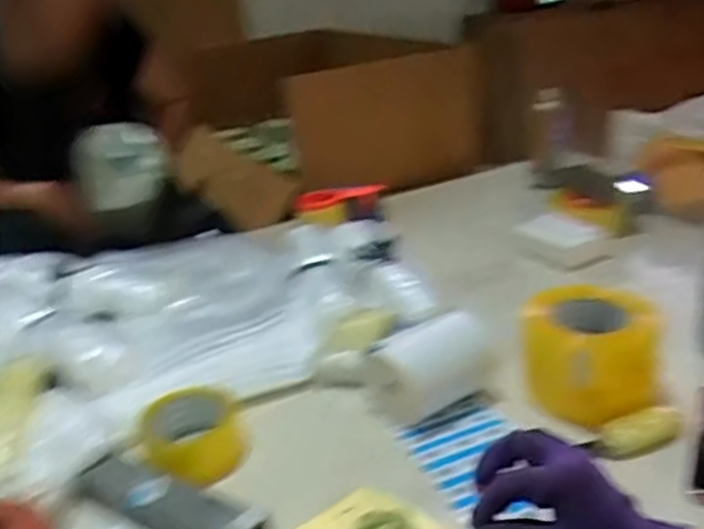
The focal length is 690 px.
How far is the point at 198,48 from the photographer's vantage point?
4.974 ft

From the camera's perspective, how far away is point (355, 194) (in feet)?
3.755

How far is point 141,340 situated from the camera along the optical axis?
2.733ft

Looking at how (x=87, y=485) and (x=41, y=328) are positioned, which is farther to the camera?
(x=41, y=328)

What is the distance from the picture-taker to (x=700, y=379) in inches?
27.42

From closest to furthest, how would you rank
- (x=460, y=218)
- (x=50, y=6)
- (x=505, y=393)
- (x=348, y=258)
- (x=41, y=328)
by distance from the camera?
(x=505, y=393), (x=41, y=328), (x=348, y=258), (x=460, y=218), (x=50, y=6)

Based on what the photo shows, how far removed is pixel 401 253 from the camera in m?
0.985

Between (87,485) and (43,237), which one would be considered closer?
(87,485)

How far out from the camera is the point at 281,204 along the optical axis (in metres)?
1.518

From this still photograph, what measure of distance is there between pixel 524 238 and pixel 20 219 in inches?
40.55

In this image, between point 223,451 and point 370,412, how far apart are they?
0.154 meters

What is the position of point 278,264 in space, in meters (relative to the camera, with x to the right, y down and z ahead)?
(-0.105, 0.001, 0.989)

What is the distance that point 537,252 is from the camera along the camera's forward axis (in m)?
1.016

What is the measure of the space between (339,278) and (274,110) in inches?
31.68

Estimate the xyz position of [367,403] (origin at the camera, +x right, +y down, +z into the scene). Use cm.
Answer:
(1.6, 14.4, 71.4)

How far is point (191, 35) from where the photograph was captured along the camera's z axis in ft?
4.879

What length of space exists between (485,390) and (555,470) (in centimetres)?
25.6

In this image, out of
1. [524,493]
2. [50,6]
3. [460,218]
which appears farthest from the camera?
[50,6]

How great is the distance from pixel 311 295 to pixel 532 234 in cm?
35.3

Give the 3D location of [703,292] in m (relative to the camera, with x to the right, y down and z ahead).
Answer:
(0.481, 0.038, 0.940)

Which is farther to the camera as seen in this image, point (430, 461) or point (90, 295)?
point (90, 295)

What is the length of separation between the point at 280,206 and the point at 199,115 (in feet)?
0.987

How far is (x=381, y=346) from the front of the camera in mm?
707
